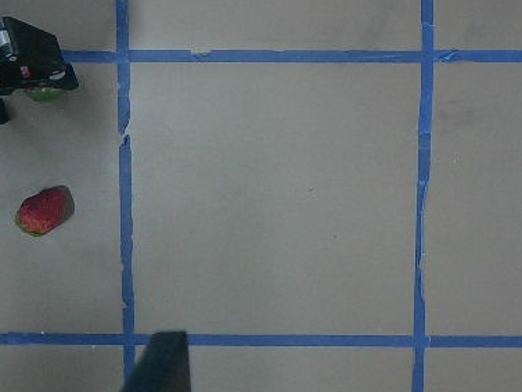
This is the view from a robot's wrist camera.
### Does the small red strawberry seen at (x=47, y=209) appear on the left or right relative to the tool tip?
left

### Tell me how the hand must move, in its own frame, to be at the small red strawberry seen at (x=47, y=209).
left 0.239 m, down 0.055 m and forward 0.339 m

